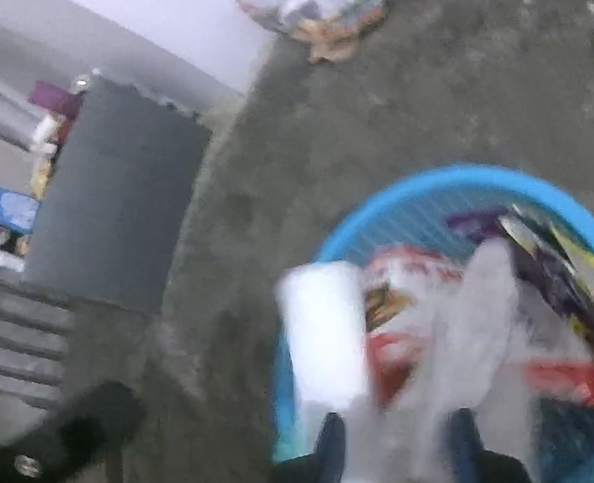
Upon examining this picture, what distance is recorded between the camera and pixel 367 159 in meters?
0.643

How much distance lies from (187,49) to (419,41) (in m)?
0.642

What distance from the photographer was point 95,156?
97.2 centimetres

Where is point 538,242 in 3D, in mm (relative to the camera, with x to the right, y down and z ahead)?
(133, -4, 209)

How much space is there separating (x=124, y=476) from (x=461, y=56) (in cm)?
127.8

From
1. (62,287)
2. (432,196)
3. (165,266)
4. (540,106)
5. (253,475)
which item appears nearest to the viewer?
(432,196)

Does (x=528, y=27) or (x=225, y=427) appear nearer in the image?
(x=528, y=27)

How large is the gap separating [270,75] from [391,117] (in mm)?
537

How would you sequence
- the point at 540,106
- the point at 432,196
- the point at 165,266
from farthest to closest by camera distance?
the point at 165,266
the point at 540,106
the point at 432,196

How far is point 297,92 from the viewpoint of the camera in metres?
0.907

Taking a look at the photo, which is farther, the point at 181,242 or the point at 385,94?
the point at 181,242

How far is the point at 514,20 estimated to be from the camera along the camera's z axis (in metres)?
0.526

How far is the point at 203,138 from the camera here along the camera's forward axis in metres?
1.178

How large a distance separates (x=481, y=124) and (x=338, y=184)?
24.7 centimetres

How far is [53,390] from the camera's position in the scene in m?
2.091

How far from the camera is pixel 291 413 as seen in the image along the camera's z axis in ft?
0.957

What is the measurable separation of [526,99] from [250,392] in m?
0.602

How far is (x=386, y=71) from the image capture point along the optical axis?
0.697 metres

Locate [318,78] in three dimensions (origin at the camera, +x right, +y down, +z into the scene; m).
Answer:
(0.031, -0.349, 0.859)

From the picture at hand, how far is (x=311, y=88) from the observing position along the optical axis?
34.19 inches

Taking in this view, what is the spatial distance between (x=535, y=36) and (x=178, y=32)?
86.9cm

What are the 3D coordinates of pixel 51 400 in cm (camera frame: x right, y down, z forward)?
(-152.1, 81.7, 207.6)
